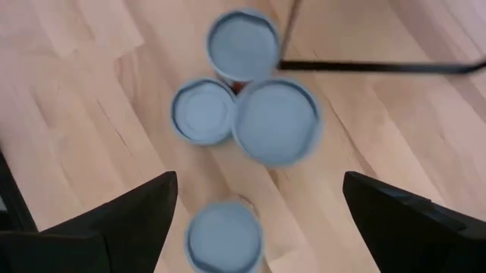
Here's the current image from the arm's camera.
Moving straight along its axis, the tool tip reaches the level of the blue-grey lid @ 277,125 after 3.1 inches.
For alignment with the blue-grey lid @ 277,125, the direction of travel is right.
